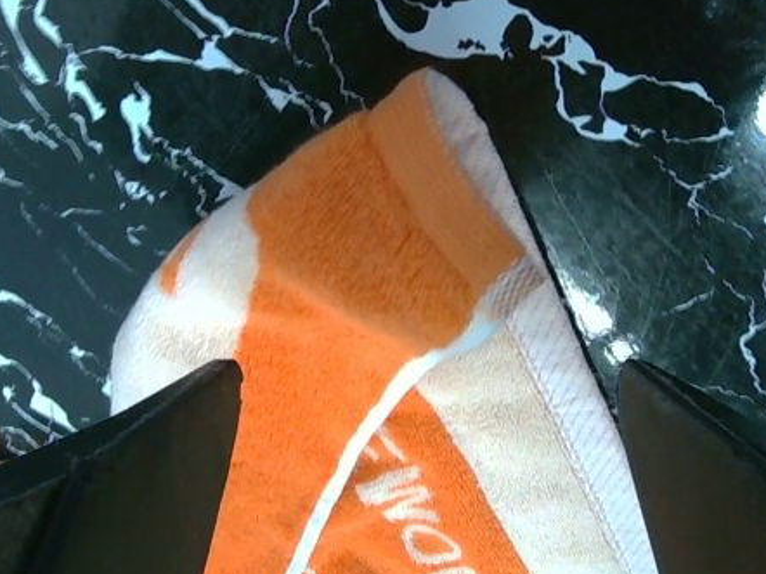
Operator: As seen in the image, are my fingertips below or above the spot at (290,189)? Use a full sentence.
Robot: The fingertips appear below the spot at (290,189) in the image.
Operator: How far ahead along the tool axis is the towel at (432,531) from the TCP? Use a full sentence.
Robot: Along the gripper's pointing direction, the towel at (432,531) lies ahead of the fingertips by 1.5 cm.
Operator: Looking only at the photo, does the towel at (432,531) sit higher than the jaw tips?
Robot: No.
